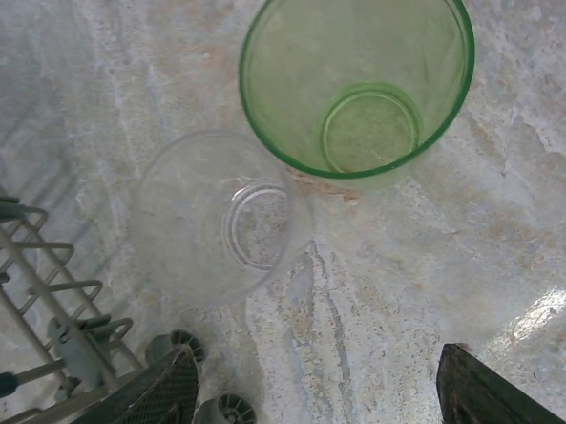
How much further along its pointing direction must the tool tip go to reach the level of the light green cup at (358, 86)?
~0.17 m
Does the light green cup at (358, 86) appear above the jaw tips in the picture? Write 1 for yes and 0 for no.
1
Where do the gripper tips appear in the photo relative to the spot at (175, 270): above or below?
below
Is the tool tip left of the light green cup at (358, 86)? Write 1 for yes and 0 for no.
1
